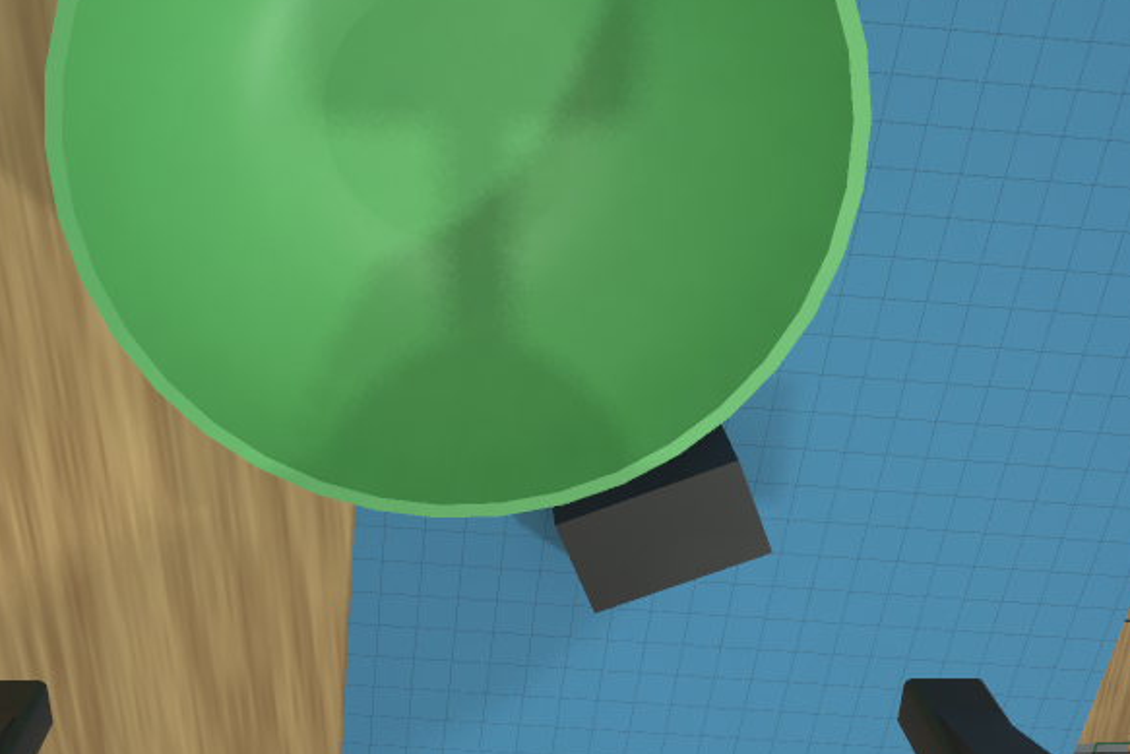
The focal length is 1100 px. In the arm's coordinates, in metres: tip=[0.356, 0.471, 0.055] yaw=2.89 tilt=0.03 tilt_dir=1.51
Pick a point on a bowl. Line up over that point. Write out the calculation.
Bowl: at (456, 159)
Going straight down, the gripper lands at: (466, 358)
Error right in the picture ≈ -0.001 m
Error up in the picture ≈ 0.041 m
Picture right, in the arm's axes = (cos(yaw), sin(yaw)) = (cos(2.89), sin(2.89)) = (-0.969, 0.249)
Picture up, in the arm's axes = (-sin(yaw), cos(yaw)) = (-0.249, -0.969)
Move = error right × picture right + error up × picture up = -0.001 × (-0.969, 0.249) + 0.041 × (-0.249, -0.969) = (-0.009, -0.040) m
Target = tip + move = (0.356, 0.471) + (-0.009, -0.040) = (0.347, 0.431) m
Length of the move = √((-0.009)² + (-0.040)²) = 0.041 m
Already lined up (within 0.02 m)? 0.041 ≥ 0.02, so no
